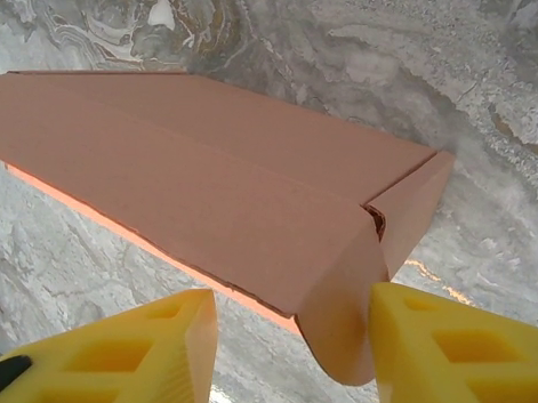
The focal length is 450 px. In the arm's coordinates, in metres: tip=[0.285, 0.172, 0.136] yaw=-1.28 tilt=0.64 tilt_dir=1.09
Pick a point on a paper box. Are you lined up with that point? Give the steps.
Paper box: pixel (289, 206)
Where the gripper would land, going straight down: (418, 209)
Gap right in the image ≈ -0.006 m
Gap up in the image ≈ 0.019 m
Image right, in the arm's axes = (cos(yaw), sin(yaw)) = (cos(-1.28), sin(-1.28)) = (0.287, -0.958)
Image up, in the arm's axes = (-sin(yaw), cos(yaw)) = (0.958, 0.287)
Move = gap right · image right + gap up · image up = -0.006 · (0.287, -0.958) + 0.019 · (0.958, 0.287) = (0.016, 0.011) m
Goal = tip + move = (0.285, 0.172) + (0.016, 0.011) = (0.301, 0.183) m
Distance to move = √(0.016² + 0.011²) = 0.019 m
Lined up (within 0.02 m)? 0.019 < 0.02, so yes
